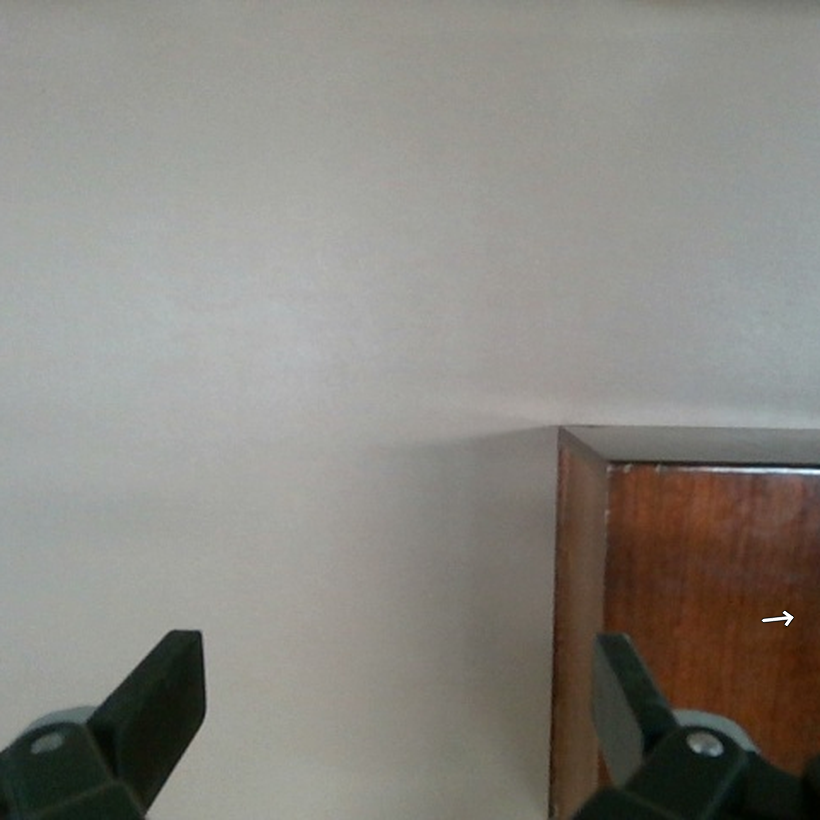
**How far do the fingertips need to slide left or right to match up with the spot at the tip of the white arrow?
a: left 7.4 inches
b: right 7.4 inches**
b

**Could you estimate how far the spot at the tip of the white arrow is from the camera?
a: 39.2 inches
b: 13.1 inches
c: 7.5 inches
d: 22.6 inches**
b

